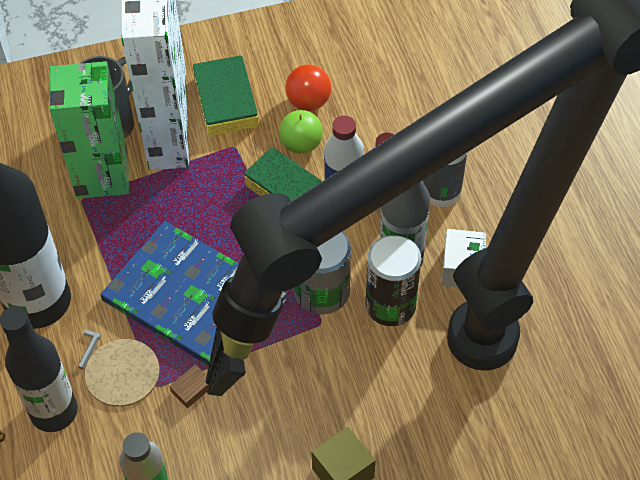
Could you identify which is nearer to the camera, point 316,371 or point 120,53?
point 316,371

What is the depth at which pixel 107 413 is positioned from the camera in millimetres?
1542

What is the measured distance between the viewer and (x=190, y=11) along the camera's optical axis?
3.107 m

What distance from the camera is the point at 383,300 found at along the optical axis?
1550 mm

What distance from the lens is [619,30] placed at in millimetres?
1115

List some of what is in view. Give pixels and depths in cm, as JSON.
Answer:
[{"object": "coaster", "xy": [122, 372], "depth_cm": 156.7}, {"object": "sponge", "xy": [225, 95], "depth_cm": 178.0}]

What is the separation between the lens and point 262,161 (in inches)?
67.46

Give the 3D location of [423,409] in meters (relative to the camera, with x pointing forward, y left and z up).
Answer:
(1.541, -0.129, -0.211)

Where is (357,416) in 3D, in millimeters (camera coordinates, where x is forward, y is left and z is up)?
(1537, -46, -219)

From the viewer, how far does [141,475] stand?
1399mm

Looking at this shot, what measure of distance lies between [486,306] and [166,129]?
51.2cm

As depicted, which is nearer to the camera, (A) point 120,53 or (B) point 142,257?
(B) point 142,257

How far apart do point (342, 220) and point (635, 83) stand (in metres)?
0.784

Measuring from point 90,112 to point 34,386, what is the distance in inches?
14.25

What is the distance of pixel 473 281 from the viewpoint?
1.464 m

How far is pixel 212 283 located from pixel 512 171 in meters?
0.454

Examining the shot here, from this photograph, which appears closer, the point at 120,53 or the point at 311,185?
the point at 311,185

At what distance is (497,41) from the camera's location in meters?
1.874
